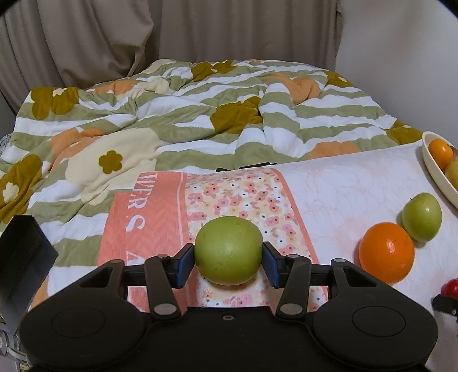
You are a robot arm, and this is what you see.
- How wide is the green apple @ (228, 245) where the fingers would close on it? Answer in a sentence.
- My estimate is 44 millimeters.
